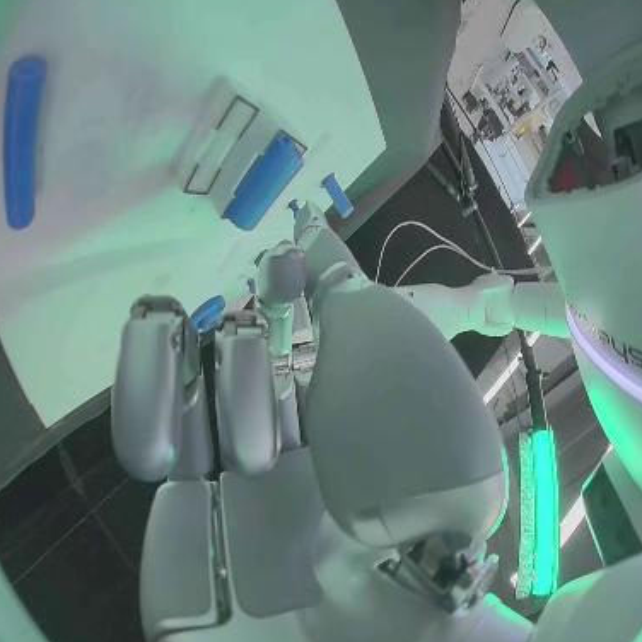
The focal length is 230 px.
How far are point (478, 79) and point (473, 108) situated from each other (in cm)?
34.1

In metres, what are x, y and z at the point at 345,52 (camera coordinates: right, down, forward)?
(0.014, -0.145, 0.112)

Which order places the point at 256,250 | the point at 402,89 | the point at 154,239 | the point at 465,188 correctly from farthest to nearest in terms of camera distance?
the point at 465,188 > the point at 256,250 > the point at 402,89 > the point at 154,239

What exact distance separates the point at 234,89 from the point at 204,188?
52 mm

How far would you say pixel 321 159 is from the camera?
21.5 cm

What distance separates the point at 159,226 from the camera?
0.434 ft

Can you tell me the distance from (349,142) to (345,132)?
0.022m

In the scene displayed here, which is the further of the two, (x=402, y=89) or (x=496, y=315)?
(x=496, y=315)

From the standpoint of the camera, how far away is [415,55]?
14.9 cm

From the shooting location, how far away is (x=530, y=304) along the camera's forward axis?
35.3 cm

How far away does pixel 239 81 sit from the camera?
90 millimetres

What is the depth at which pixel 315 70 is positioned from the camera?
0.113m

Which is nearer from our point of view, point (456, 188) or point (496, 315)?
point (496, 315)

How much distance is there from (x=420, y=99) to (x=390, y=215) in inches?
18.99

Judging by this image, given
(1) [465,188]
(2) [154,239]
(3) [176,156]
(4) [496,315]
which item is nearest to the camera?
(3) [176,156]

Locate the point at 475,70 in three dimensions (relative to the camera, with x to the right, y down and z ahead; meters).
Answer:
(1.877, -2.486, 1.737)

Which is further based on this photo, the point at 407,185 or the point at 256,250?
the point at 407,185

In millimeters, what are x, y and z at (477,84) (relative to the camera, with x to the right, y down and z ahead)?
(1942, -2398, 1841)

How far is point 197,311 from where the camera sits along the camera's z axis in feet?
0.968

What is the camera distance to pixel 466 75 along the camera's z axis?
178.5cm

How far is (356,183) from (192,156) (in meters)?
0.298

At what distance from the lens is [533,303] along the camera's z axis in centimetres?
34.6

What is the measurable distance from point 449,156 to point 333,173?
639 mm
